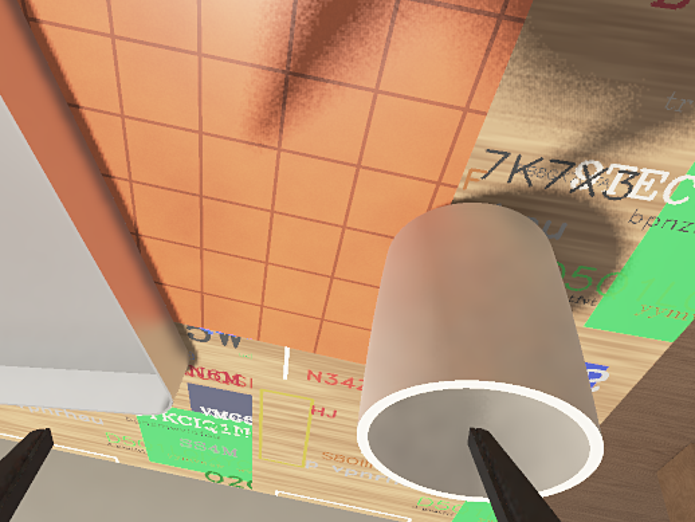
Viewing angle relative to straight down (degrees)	44 degrees
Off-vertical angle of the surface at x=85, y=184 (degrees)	0 degrees
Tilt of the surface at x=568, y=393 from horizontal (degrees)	90 degrees
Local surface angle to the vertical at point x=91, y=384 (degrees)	0 degrees
